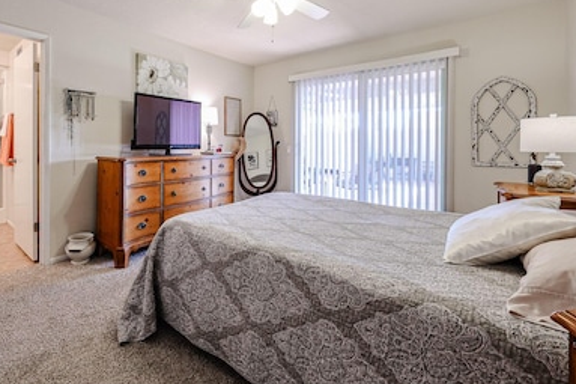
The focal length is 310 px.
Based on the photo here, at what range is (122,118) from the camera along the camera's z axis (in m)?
3.00

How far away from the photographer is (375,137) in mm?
4135

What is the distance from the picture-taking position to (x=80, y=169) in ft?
8.89

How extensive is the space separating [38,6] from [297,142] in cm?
351

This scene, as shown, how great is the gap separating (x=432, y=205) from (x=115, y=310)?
3342mm

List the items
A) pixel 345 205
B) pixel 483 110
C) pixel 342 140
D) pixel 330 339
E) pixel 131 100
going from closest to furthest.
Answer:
pixel 330 339, pixel 345 205, pixel 131 100, pixel 483 110, pixel 342 140

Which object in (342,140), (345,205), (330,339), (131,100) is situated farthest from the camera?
(342,140)

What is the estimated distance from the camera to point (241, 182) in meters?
4.85

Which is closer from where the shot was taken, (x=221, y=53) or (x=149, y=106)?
(x=149, y=106)

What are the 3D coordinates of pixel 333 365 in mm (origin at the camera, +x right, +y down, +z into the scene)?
(126, 602, 1315)

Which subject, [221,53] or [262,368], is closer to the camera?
[262,368]

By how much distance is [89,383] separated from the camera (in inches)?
56.9

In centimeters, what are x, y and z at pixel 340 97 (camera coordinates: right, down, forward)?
(62, -128, 426)

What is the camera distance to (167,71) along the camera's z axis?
3.39m

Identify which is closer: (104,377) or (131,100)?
(104,377)

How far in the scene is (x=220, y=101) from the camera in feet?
14.0

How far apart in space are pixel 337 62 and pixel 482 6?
59.3 inches

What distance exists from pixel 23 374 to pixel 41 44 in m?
2.50

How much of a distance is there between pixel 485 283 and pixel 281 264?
2.25ft

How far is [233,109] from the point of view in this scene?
457 cm

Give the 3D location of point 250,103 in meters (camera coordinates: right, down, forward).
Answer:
(-0.66, -1.46, 4.92)

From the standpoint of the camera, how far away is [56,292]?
7.02 ft

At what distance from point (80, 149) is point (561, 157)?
447 cm
